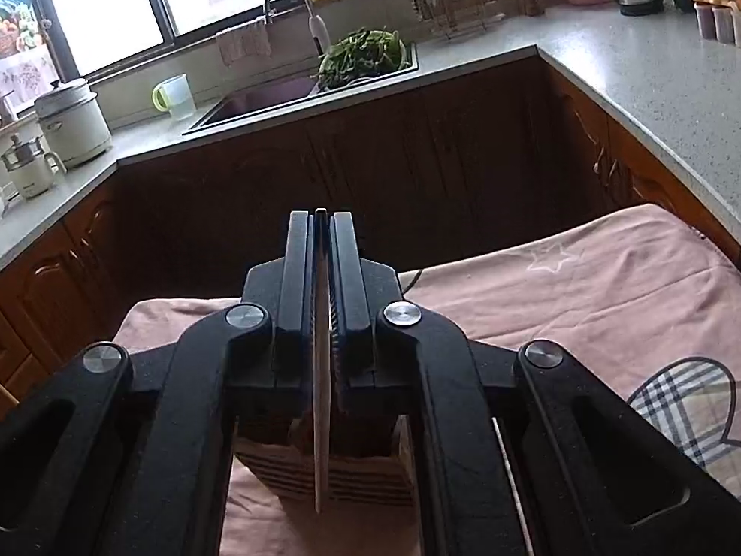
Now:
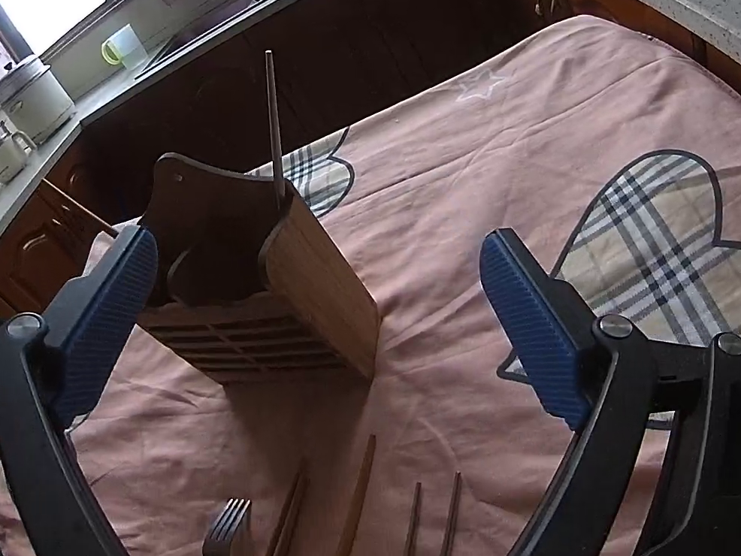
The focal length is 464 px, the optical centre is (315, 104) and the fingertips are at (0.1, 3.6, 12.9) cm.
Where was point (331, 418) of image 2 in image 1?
[386, 550]
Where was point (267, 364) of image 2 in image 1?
[333, 489]
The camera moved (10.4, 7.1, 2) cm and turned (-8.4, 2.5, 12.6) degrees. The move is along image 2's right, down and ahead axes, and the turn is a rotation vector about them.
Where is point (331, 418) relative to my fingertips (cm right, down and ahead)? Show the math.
Same point in image 1: (386, 550)
Lens distortion: too large to triangulate
Estimated depth ≈ 26.4 cm
Right of the camera ≈ 1.1 cm
Down from the camera ≈ 21.5 cm
Offset = (right, down, depth) − fingertips = (1.1, 21.5, 26.4) − (0.1, 3.6, 12.9) = (1.0, 17.9, 13.5) cm
Would the fingertips close on that exact spot? no
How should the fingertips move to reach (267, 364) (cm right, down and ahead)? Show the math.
Same point in image 1: (333, 489)
Lens distortion: too large to triangulate
Estimated depth ≈ 29.0 cm
Right of the camera ≈ -3.3 cm
Down from the camera ≈ 18.4 cm
Offset = (right, down, depth) − fingertips = (-3.3, 18.4, 29.0) − (0.1, 3.6, 12.9) = (-3.4, 14.8, 16.1) cm
Would the fingertips close on that exact spot? no
